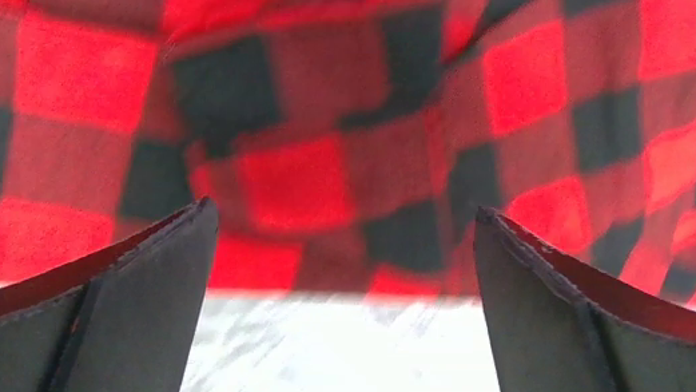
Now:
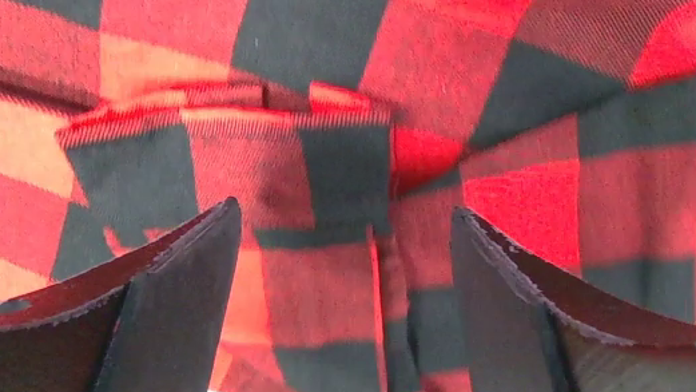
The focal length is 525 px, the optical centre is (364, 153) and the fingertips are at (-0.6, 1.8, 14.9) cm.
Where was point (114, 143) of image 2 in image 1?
[208, 54]
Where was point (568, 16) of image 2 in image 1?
out of view
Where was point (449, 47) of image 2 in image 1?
out of view
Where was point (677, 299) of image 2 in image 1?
[629, 118]
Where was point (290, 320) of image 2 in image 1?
[364, 192]
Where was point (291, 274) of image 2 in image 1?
[362, 151]
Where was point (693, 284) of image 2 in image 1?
[639, 104]
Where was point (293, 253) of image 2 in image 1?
[363, 131]
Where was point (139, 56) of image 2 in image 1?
out of view
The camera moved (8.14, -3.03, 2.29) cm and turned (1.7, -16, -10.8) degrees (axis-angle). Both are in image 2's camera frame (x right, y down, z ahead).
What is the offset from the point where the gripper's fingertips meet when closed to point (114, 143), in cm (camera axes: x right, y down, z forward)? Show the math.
Same point in image 1: (208, 54)
Lens distortion: small
With the camera's turn undone = (208, 54) rotated by (-1.7, 16, 10.8) degrees = (377, 61)
Disparity in x = 377 - 114 = 263 px
Pixels from centre = 377 - 364 = 13 px
Depth = (focal length * move right - pixels from centre * move ahead) / disparity = (525 * 8.14 - 13 * 2.29) / 263 = (4273.5 - 29.77) / 263 = 4243.73 / 263 = 16.1 cm
Right of the camera = (x - centre x) * depth / focal length = (114 - 364) * 16.1 / 525 = -7.7 cm
Down from the camera = (y - centre y) * depth / focal length = (143 - 153) * 16.1 / 525 = -0.3 cm
From the fingertips = (right, down, depth) - fingertips = (-7.7, -0.3, 16.1) - (-0.6, 1.8, 14.9) = (-7.1, -2.1, 1.2) cm
Between the fingers? no
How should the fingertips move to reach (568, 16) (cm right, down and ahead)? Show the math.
Same point in image 1: out of view, so can't triangulate
Depth by eye: about 15.8 cm
Right of the camera = (x - centre x) * depth / focal length = (568 - 364) * 15.8 / 525 = 6.1 cm
Down from the camera = (y - centre y) * depth / focal length = (16 - 153) * 15.8 / 525 = -4.1 cm
From the fingertips = (right, down, depth) - fingertips = (6.1, -4.1, 15.8) - (-0.6, 1.8, 14.9) = (6.7, -5.9, 0.9) cm
Between the fingers? no
